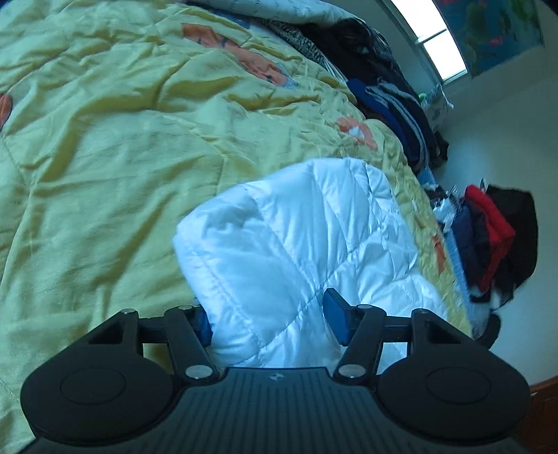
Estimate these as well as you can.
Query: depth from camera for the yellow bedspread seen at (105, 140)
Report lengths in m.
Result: 0.134 m.
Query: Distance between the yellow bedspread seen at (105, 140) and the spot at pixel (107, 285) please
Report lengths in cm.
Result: 9.2 cm.
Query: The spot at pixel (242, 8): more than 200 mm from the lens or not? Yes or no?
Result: Yes.
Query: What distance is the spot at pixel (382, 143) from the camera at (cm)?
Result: 45.7 cm.
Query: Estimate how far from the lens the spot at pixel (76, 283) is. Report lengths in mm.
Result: 102 mm.
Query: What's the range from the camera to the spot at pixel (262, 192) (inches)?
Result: 6.3 in.
